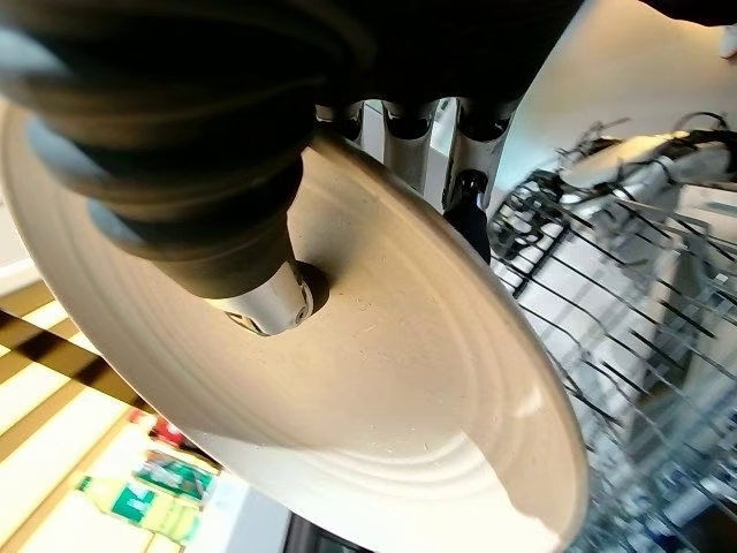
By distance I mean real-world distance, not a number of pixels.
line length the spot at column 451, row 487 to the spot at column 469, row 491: 1 centimetre
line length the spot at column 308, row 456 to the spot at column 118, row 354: 12 centimetres
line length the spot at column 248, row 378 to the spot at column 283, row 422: 3 centimetres
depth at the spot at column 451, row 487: 16 centimetres
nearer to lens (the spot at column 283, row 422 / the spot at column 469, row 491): The spot at column 469, row 491
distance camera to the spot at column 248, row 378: 19 centimetres
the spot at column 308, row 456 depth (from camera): 21 centimetres
